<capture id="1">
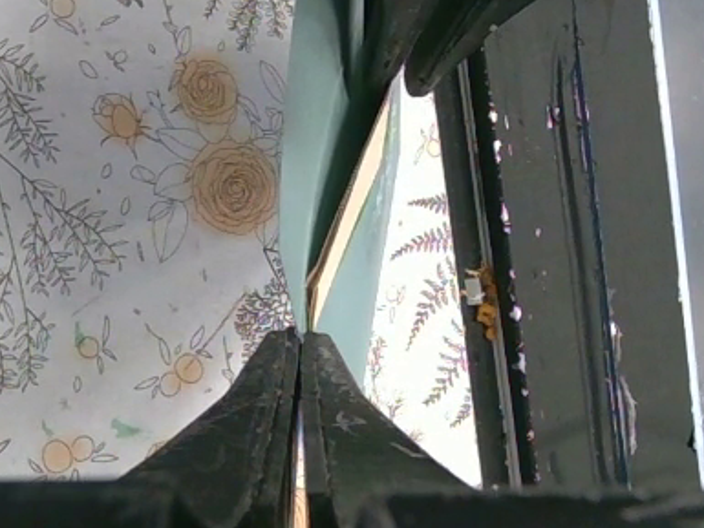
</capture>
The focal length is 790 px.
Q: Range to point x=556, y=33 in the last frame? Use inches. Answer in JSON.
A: {"value_in": 16.3}
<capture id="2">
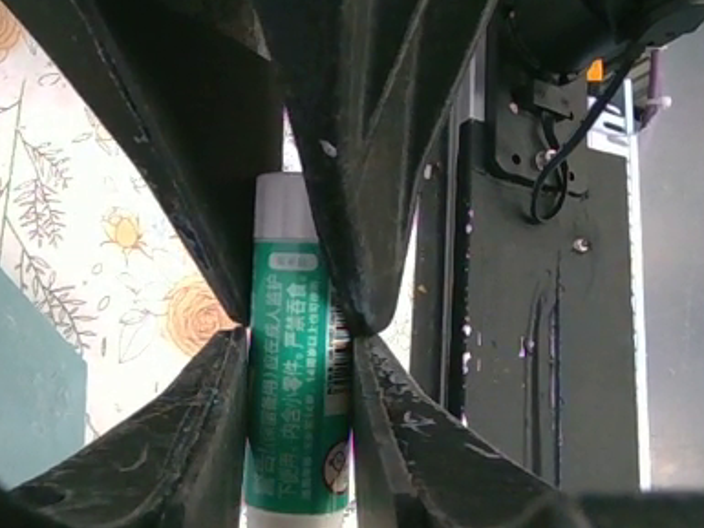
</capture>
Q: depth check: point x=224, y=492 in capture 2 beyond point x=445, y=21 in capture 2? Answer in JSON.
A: {"value": false}
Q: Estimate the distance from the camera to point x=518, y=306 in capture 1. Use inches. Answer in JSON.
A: {"value_in": 16.1}
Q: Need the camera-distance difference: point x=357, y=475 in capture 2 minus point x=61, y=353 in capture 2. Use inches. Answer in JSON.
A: {"value_in": -7.2}
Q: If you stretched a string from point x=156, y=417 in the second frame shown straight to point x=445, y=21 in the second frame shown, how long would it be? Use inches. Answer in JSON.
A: {"value_in": 3.4}
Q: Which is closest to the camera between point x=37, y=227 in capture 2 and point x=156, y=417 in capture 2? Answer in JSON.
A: {"value": "point x=156, y=417 in capture 2"}
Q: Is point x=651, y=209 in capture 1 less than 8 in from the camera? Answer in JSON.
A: {"value": false}
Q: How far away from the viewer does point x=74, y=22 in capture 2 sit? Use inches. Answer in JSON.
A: {"value_in": 4.4}
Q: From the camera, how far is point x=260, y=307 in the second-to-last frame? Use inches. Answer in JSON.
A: {"value_in": 13.3}
